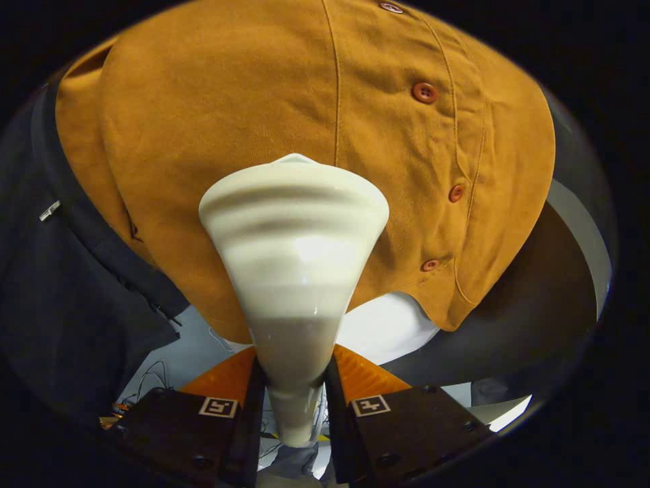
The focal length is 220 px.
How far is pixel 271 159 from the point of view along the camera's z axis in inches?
3.83

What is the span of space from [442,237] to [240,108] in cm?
16.2

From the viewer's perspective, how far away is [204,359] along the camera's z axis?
0.84m

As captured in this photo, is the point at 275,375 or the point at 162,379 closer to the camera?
the point at 275,375

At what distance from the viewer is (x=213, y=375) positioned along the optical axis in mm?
81

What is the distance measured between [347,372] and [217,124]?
0.513ft

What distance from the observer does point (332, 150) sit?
0.332 ft

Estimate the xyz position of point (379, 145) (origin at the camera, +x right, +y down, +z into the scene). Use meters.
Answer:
(0.030, -0.060, 0.105)

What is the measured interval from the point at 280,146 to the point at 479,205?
0.535 feet

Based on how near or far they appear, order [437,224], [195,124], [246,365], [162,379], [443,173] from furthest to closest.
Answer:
[162,379]
[437,224]
[443,173]
[246,365]
[195,124]

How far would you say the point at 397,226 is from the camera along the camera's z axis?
13.5 cm

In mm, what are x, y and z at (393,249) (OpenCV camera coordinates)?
(47, 4, 146)

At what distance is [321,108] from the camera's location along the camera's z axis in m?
0.09

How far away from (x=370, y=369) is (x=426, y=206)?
115 millimetres

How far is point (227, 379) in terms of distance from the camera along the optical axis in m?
0.08

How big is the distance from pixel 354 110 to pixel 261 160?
5.5cm

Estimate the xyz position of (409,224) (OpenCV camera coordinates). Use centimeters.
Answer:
(5.5, -1.5, 13.6)

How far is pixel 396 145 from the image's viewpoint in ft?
0.35

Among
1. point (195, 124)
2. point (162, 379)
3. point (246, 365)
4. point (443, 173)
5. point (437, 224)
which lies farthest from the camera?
point (162, 379)

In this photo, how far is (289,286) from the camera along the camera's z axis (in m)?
0.09

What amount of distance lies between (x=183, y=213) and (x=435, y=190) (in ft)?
0.49

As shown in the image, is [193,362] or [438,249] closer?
[438,249]

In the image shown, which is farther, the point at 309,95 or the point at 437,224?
the point at 437,224
